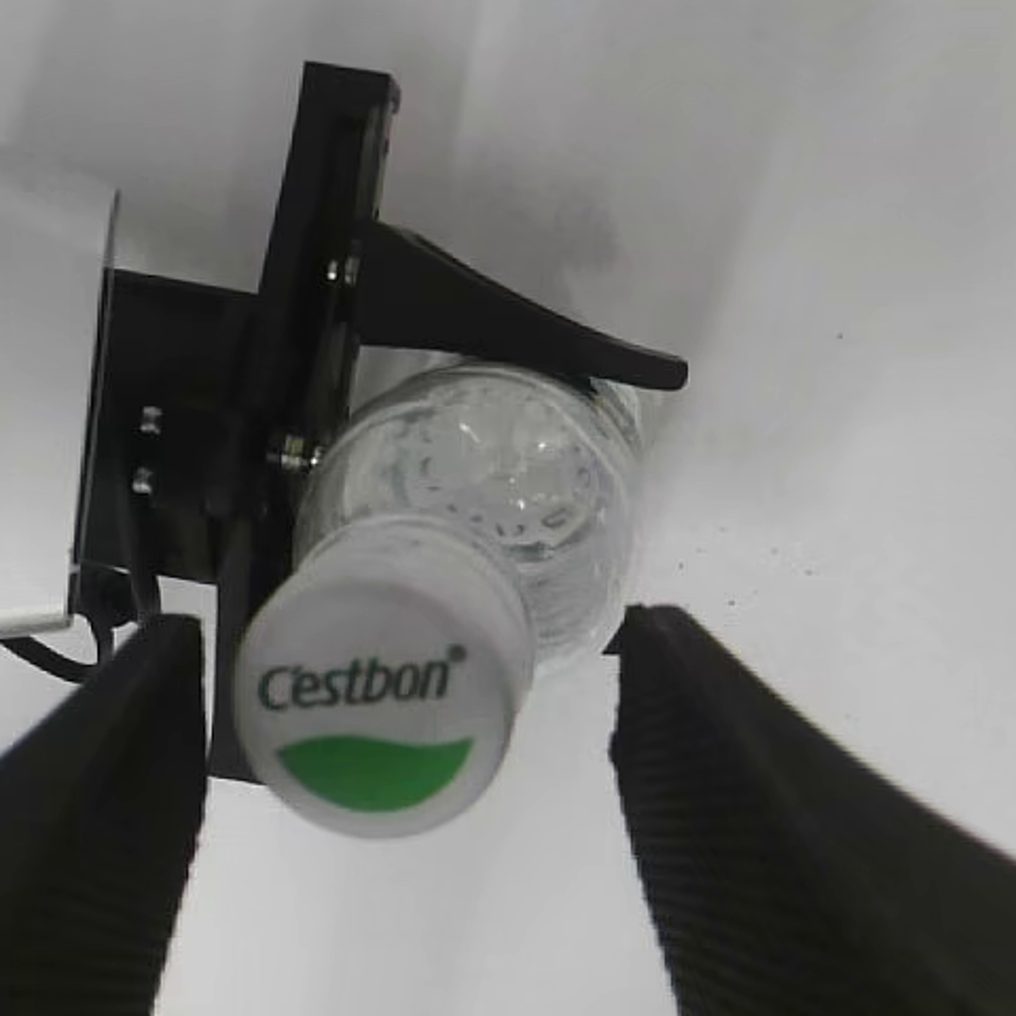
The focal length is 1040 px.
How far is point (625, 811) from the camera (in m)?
0.117
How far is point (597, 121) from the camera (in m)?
0.181
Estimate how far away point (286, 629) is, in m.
0.081
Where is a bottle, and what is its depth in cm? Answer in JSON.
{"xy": [403, 623], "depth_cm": 7.9}
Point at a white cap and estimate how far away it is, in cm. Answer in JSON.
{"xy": [384, 672], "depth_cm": 7.9}
